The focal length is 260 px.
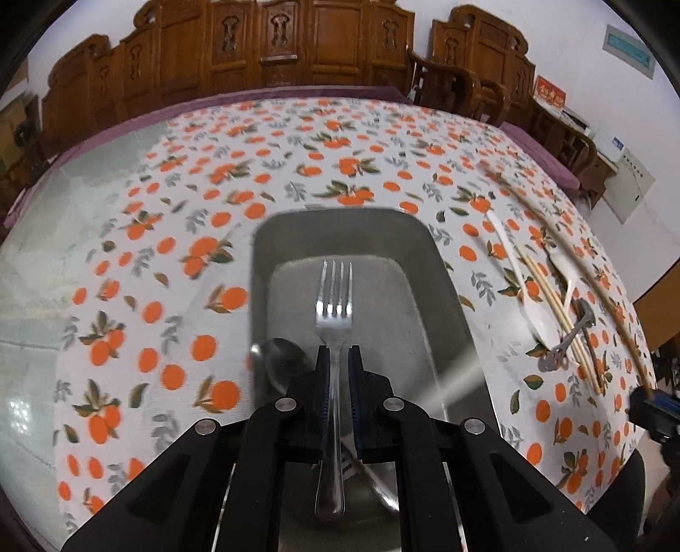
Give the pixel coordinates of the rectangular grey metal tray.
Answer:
(259,271)

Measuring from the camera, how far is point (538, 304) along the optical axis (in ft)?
0.681

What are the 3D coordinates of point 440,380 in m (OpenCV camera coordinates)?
(0.074, 0.066, 0.171)

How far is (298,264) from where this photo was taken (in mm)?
212

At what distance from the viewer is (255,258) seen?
0.156 metres

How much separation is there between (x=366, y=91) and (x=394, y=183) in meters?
0.896

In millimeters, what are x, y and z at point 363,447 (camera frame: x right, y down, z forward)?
(7, 46, 66)

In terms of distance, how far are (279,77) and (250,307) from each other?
117.2 centimetres

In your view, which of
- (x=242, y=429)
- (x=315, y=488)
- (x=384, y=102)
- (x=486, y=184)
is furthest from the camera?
(x=384, y=102)

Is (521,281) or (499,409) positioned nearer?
(499,409)

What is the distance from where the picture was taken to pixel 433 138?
15.69 inches

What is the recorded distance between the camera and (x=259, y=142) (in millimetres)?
332

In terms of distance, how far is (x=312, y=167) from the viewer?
299 mm

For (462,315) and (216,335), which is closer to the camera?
(462,315)

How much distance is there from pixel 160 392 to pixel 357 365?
15.1 cm

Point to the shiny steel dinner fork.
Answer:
(335, 309)

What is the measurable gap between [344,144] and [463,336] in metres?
0.318

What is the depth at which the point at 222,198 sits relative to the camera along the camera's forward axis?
0.258m

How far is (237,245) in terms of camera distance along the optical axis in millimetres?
222

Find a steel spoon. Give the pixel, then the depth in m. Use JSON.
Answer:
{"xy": [281, 361], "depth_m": 0.154}
